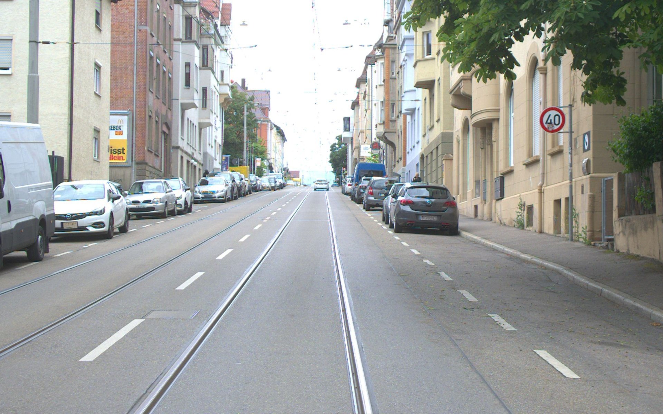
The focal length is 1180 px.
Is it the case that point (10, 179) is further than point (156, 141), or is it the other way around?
point (156, 141)

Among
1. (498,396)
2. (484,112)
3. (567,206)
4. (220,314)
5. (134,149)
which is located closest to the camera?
(498,396)

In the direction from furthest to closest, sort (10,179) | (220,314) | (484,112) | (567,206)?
1. (484,112)
2. (567,206)
3. (10,179)
4. (220,314)

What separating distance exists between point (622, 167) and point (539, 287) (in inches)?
296

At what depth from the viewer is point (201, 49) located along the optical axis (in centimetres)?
7963

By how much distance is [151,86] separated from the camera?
6367 centimetres

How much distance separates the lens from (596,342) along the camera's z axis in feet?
38.4

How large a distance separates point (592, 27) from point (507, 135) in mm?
23996

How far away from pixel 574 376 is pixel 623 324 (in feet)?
14.5

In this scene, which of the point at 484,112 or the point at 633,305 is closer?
the point at 633,305

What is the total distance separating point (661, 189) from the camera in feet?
65.7

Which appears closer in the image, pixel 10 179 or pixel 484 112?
pixel 10 179

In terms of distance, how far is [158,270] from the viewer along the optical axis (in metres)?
19.1

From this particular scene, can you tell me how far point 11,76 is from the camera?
44.0m

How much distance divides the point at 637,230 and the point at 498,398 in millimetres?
13547

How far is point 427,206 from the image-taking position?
1297 inches

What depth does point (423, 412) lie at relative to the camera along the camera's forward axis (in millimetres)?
7916

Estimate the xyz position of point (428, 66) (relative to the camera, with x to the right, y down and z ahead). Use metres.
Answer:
(4.91, -6.74, 58.81)

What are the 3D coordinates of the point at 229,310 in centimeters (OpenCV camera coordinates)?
(-117, 126, 1386)

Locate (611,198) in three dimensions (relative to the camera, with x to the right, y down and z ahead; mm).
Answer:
(5782, -86, 24291)

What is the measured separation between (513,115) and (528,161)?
3.26 metres

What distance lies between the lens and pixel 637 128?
20103mm

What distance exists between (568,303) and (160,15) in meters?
53.3
